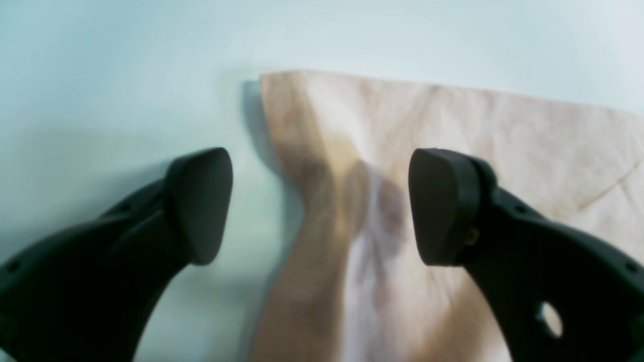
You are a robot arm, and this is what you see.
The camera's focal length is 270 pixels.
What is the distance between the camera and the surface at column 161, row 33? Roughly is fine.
I'd estimate 14 cm.

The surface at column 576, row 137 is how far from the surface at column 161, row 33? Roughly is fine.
My estimate is 25 cm.

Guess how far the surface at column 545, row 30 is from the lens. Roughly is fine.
Somewhere near 19 cm.

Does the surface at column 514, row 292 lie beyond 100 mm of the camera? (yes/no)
no

